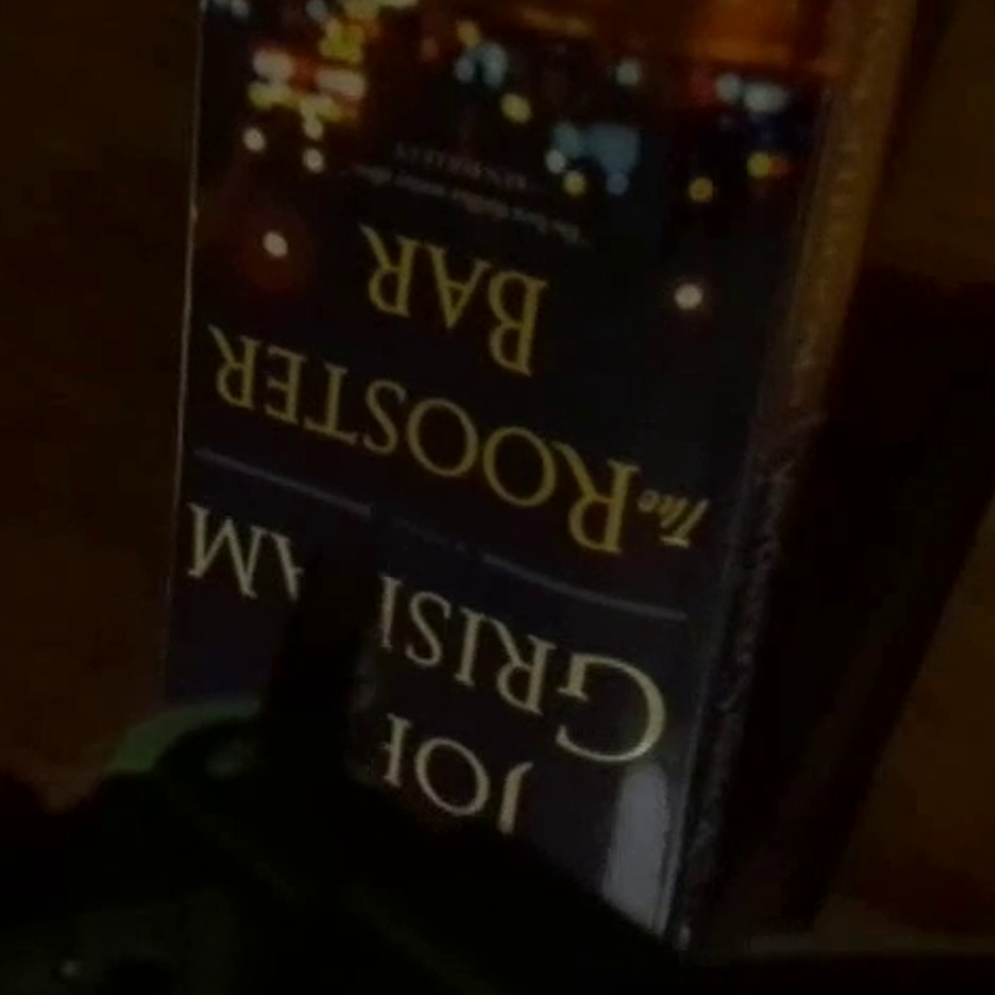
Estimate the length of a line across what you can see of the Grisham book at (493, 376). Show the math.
Actual size ≈ 10.8 cm
Edge pixels: (184, 315), (809, 440)
Apparent size = √((809 - 184)² + (440 - 315)²) = 637 px
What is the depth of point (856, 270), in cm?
24.3
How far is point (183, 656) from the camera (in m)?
0.293
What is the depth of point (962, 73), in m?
0.234
